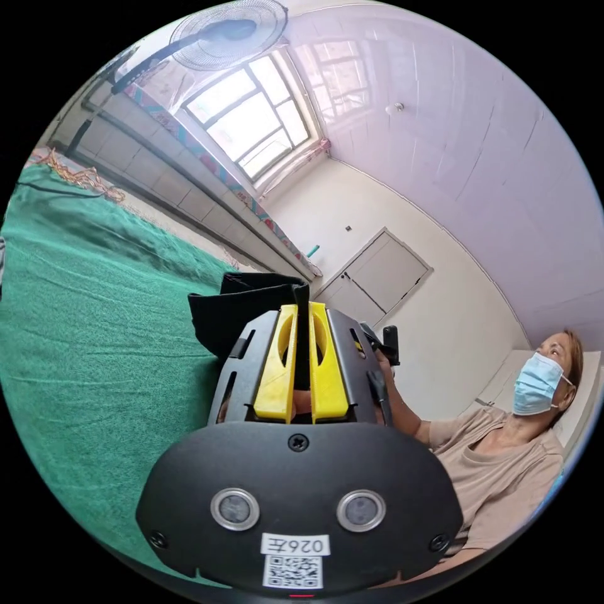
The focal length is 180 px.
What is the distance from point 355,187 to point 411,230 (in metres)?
1.592

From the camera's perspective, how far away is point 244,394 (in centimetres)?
6.6

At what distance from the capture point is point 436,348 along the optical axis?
2.603 m

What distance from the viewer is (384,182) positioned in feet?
10.484

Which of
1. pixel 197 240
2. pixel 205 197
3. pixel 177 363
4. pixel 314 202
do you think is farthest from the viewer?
pixel 314 202

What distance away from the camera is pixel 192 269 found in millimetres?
542

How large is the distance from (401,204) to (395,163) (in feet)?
3.060

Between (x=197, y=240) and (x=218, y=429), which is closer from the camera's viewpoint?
(x=218, y=429)

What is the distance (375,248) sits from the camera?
3.244 m

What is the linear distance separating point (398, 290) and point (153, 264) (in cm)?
348.9

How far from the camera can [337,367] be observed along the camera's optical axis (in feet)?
0.258

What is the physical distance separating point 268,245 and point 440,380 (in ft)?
11.737

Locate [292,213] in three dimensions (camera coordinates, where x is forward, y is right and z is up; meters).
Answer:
(3.714, -0.255, 2.123)

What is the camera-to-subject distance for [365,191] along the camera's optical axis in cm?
338.1

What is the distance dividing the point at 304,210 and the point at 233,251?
2.559 metres

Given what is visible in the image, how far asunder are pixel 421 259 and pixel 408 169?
176.2cm

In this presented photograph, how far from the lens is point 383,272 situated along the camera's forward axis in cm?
317.8

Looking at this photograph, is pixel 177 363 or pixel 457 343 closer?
pixel 177 363

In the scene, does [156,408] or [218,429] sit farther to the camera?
[156,408]

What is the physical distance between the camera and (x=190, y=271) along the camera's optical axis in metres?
0.527

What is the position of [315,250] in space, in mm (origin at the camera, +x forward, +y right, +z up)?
(3404, 240, 1125)

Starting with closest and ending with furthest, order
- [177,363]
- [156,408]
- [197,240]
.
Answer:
[156,408], [177,363], [197,240]

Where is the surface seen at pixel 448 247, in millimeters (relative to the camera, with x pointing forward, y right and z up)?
(2768, 2942, 1205)
